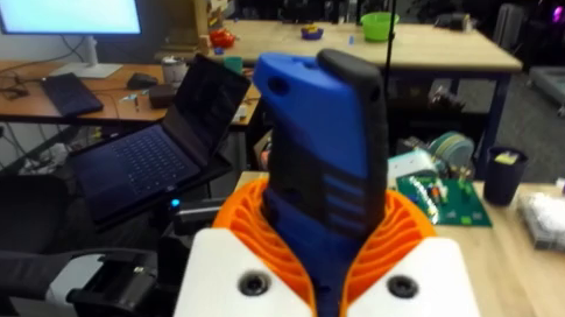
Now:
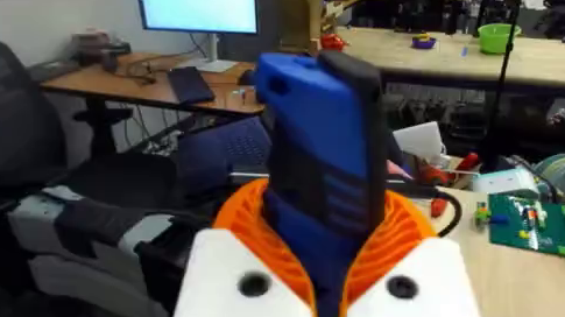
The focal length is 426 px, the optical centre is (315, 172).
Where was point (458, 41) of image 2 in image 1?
[344, 30]
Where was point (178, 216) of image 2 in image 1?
[109, 253]
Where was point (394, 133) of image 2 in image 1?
hidden
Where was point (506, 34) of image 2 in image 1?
[387, 22]
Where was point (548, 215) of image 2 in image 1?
[448, 191]
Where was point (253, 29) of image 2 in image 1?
[135, 29]
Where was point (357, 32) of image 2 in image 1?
[244, 25]
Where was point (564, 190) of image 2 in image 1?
[456, 164]
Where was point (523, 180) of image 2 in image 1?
[422, 160]
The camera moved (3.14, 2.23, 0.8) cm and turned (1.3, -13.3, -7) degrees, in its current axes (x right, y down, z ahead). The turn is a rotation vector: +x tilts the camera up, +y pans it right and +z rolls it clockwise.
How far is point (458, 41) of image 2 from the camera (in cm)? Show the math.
In image 1: (344, 30)
Lens distortion: small
Corrected for the turn = (344, 30) rotated by (-1.3, 13.3, 7) degrees = (464, 45)
Disparity in x = 464 - 458 = 6 px, too small to triangulate
Depth by eye ≈ 256.2 cm
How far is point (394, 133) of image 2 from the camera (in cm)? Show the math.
In image 1: hidden, so can't triangulate
Depth by eye ≈ 110.2 cm
